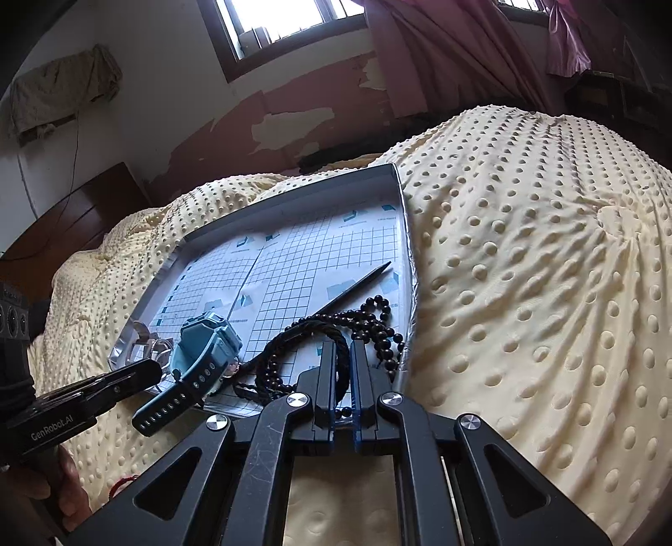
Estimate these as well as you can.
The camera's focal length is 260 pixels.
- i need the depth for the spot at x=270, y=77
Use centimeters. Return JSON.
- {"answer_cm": 79.2}
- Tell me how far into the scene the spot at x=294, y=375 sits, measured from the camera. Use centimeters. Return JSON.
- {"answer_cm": 15.9}
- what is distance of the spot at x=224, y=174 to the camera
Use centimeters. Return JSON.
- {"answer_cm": 112.1}
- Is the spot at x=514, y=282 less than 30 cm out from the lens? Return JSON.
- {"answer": true}
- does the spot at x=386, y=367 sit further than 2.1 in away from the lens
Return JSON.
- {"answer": true}
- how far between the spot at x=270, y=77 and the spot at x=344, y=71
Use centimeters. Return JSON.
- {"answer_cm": 30.8}
